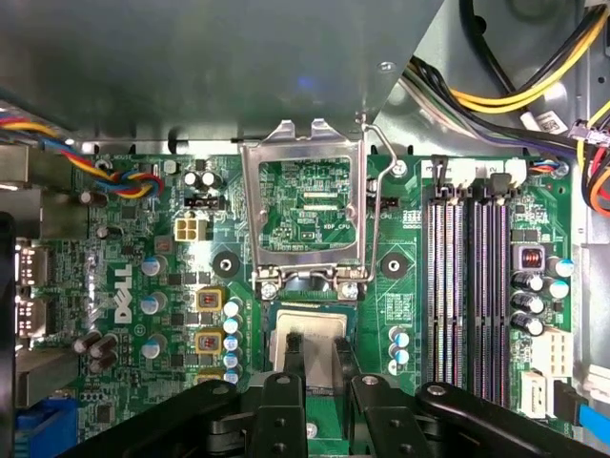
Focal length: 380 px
Pick the nearer of the motherboard socket @ (268, 320) and the surface at (338, 70). surface at (338, 70)
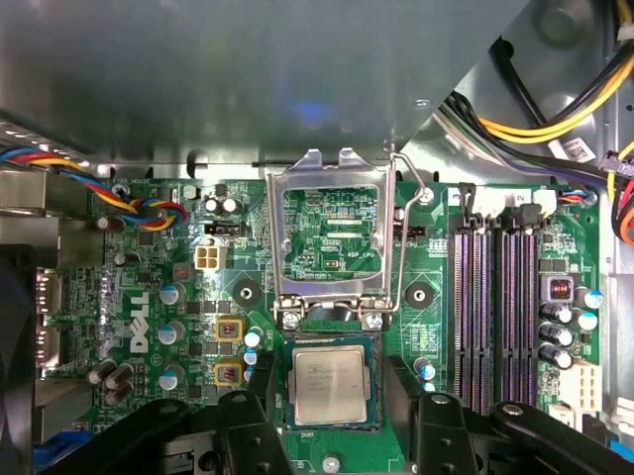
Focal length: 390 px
Pick the nearer of the surface at (188, 127) and the green motherboard @ (441, 261). surface at (188, 127)
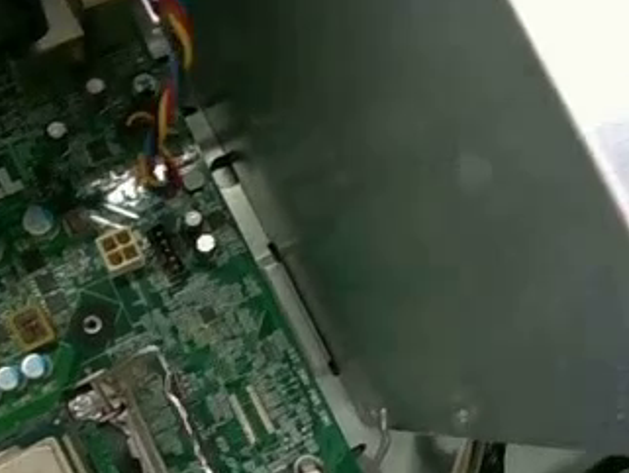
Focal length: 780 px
Pick the nearer of the surface at (573, 265) and the surface at (394, 142). surface at (573, 265)
